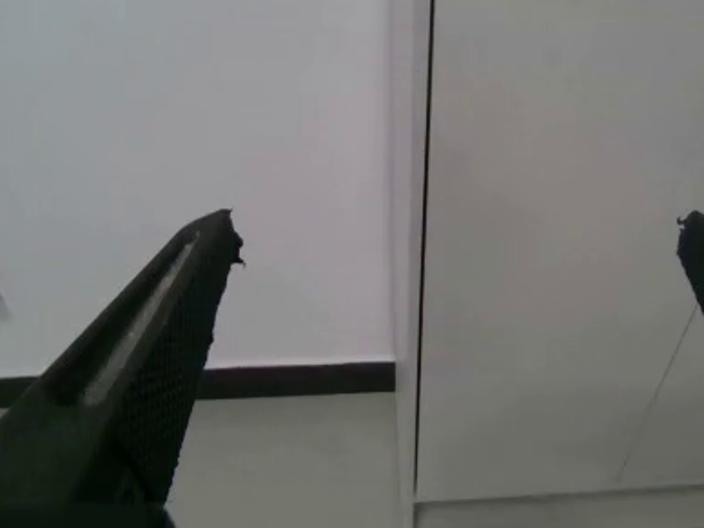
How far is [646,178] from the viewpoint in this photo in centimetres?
45.1

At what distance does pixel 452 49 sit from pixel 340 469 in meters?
0.75

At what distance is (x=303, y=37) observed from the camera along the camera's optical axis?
0.68 meters

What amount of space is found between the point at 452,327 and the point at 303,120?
1.110 feet

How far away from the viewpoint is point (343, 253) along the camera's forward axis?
0.86 meters

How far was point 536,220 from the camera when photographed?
47.3 cm

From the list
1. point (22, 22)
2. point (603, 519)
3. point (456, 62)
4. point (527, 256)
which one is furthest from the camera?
point (603, 519)

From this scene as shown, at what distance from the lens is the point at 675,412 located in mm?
668

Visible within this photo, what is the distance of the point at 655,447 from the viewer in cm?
71.5

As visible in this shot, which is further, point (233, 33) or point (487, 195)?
point (233, 33)

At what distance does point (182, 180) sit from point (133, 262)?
0.15 metres

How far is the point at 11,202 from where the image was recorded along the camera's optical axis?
31.70 inches

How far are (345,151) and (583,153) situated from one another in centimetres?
37.9

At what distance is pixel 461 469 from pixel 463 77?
1.654 feet

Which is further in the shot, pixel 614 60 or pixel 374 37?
pixel 374 37

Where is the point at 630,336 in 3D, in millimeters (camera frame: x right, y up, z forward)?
(281, -74, 572)

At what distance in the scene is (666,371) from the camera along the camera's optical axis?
2.004 ft

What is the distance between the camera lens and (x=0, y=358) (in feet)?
3.21

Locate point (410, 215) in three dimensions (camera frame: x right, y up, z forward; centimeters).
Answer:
(4.6, 3.9, 46.2)

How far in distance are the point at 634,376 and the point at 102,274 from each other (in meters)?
0.72

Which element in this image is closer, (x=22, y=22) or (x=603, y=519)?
(x=22, y=22)

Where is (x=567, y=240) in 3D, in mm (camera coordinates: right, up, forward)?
(183, 20, 487)

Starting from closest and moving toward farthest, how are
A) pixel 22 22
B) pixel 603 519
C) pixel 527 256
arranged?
pixel 527 256 → pixel 22 22 → pixel 603 519
